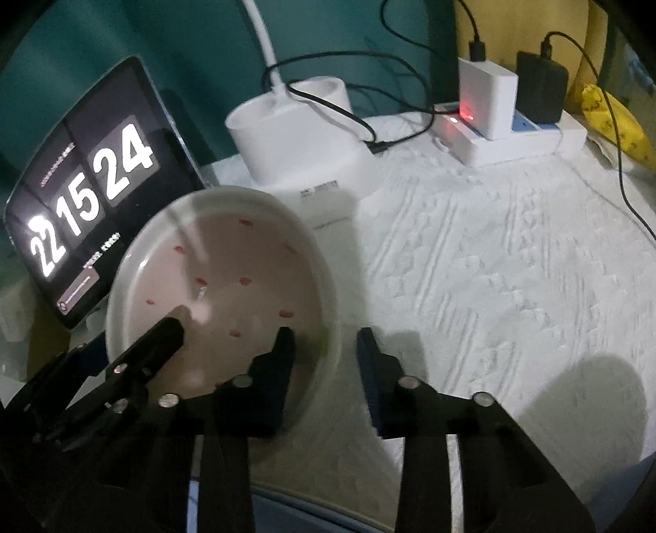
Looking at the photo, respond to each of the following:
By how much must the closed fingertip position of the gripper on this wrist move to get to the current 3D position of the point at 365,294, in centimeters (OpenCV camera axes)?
(2.1, -2.1, 1.0)

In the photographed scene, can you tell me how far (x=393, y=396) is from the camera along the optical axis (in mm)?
71

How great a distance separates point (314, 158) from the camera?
0.17 metres

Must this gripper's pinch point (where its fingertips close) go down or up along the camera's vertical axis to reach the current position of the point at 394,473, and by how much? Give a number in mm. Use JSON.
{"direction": "down", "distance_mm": 63}

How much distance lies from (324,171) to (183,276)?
121 millimetres

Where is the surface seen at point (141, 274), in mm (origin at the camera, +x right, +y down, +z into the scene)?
(-102, 4, 113)

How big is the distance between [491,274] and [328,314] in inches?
4.07

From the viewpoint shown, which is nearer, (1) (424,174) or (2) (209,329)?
(2) (209,329)

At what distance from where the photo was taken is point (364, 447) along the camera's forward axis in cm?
9.9

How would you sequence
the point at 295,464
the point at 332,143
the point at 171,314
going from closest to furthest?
1. the point at 295,464
2. the point at 171,314
3. the point at 332,143

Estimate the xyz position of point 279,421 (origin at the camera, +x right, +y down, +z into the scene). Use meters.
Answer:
(-0.014, 0.046, 0.065)

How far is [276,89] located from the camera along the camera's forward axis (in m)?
0.15

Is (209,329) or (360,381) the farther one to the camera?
(209,329)

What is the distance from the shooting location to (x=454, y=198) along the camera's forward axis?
156 millimetres

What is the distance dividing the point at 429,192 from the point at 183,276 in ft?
0.56

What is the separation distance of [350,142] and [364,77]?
0.07 metres

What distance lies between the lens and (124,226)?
0.16 meters

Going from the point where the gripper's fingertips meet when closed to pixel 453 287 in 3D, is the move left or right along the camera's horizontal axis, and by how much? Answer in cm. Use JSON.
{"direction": "right", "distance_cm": 7.0}

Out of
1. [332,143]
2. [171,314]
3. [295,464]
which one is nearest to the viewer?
[295,464]

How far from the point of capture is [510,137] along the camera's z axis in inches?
5.56

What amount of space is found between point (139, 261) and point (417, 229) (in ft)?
0.55

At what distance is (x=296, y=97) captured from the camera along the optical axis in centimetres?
14.1

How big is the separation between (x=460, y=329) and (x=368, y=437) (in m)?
0.07

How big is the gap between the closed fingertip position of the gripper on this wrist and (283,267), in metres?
0.04

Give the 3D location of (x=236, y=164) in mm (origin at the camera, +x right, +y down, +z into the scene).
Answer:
(-91, -106, 235)

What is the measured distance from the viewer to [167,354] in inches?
4.24
